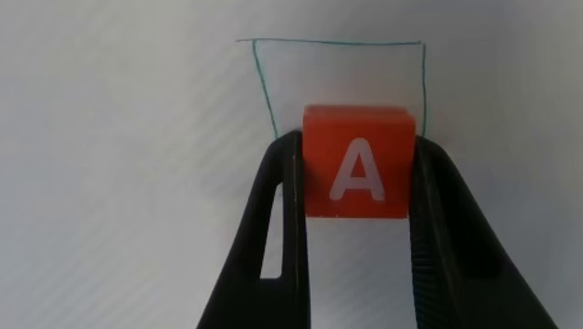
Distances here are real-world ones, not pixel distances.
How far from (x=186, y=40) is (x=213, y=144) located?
31mm

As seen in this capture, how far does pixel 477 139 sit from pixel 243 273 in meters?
0.083

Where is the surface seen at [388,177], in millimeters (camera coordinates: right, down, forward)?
(26, 4, 108)

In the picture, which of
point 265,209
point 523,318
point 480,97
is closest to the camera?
point 523,318

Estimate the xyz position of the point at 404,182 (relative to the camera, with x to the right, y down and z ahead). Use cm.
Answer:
(3.0, 0.5, 10.9)

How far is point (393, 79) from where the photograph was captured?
117 mm

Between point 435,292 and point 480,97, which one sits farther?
point 480,97

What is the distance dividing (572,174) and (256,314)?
0.110m

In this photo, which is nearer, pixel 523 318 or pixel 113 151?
pixel 523 318

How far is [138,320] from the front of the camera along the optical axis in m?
0.153

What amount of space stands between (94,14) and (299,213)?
0.080 metres

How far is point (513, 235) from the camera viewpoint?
5.19 inches

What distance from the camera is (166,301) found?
149 mm

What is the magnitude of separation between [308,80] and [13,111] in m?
0.089

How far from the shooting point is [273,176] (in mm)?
106

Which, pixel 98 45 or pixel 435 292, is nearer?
pixel 435 292

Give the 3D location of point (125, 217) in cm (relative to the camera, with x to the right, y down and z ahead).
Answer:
(-5.4, 1.7, 13.8)

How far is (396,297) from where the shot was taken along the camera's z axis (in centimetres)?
14.3

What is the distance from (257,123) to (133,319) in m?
0.089

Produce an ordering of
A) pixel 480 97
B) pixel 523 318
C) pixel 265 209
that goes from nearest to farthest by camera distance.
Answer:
1. pixel 523 318
2. pixel 265 209
3. pixel 480 97

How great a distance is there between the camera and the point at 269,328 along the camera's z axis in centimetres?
6.9

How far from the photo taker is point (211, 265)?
0.143 meters

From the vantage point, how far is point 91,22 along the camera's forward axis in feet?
0.384
